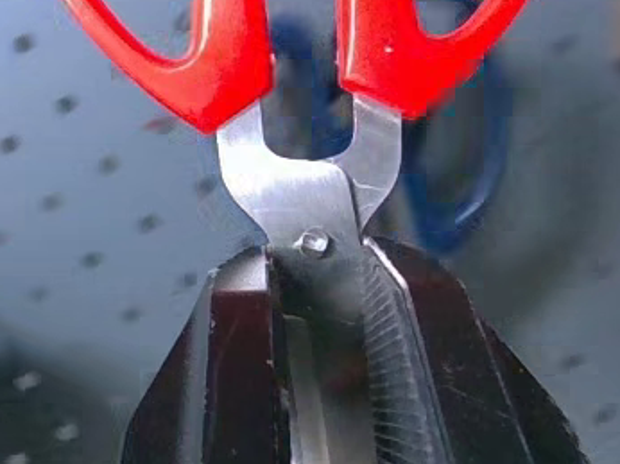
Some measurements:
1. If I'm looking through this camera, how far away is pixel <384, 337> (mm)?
Looks like 86 mm.
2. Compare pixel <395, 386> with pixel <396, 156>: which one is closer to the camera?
Pixel <395, 386> is nearer the lens.
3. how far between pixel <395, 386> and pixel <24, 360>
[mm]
~223 mm
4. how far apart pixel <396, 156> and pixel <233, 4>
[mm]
They're about 31 mm apart.
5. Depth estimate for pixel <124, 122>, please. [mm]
Estimated at 236 mm.
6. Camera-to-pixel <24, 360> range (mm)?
Close to 264 mm.
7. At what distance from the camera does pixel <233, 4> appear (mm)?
That's 93 mm.
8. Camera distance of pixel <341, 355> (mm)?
Estimated at 99 mm.
